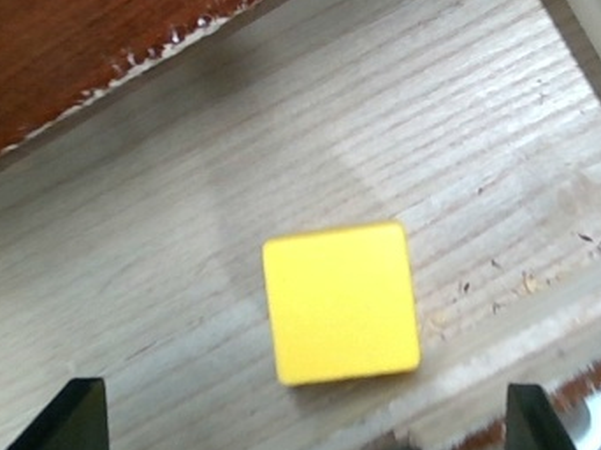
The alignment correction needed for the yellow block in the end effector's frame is 0.006 meters right and 0.009 meters up.
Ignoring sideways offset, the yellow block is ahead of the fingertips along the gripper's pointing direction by 0.066 meters.
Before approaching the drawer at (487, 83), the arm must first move 0.065 meters right and 0.074 meters up.
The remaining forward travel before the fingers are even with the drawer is 0.123 meters.
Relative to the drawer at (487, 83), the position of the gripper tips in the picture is lower.
